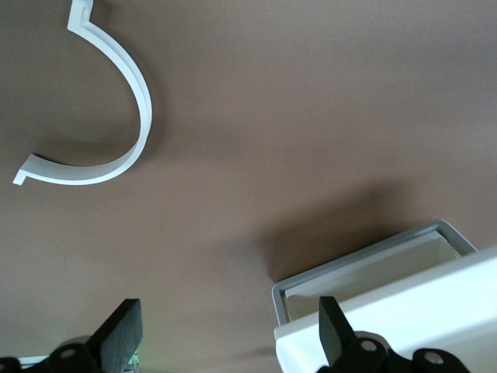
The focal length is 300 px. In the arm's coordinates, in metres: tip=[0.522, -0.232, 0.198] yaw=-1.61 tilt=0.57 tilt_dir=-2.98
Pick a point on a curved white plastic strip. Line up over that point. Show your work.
Curved white plastic strip: pixel (145, 113)
Spot straight below the gripper: (215, 137)
Offset right in the image ≈ -0.063 m
Offset up in the image ≈ 0.041 m
Image right, in the arm's axes = (cos(yaw), sin(yaw)) = (cos(-1.61), sin(-1.61)) = (-0.039, -0.999)
Image up, in the arm's axes = (-sin(yaw), cos(yaw)) = (0.999, -0.039)
Move = offset right × image right + offset up × image up = -0.063 × (-0.039, -0.999) + 0.041 × (0.999, -0.039) = (0.043, 0.061) m
New position = tip + move = (0.522, -0.232) + (0.043, 0.061) = (0.565, -0.171) m
Distance to move = √(0.043² + 0.061²) = 0.075 m
Lined up before moving (within 0.02 m)? 0.075 ≥ 0.02, so no
